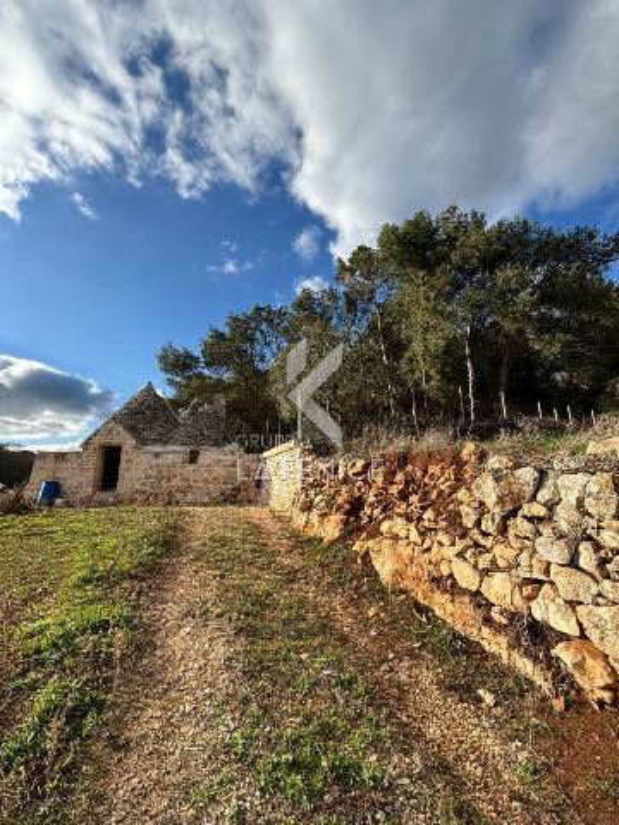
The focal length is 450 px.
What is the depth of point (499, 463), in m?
5.402
